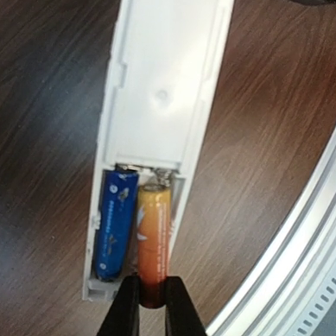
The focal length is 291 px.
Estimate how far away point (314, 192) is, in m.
0.257
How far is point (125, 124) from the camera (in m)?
0.076
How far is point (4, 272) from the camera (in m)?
0.207
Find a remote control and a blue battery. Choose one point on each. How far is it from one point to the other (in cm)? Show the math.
Remote control: at (168, 69), depth: about 7.3 cm
Blue battery: at (115, 220), depth: about 8.5 cm
Difference across the image: about 4.5 cm
Depth difference = 8.5 - 7.3 = 1.2 cm
Distance = sqrt(difference across the image^2 + depth difference^2) = sqrt(4.5^2 + 1.2^2) = 4.7 cm
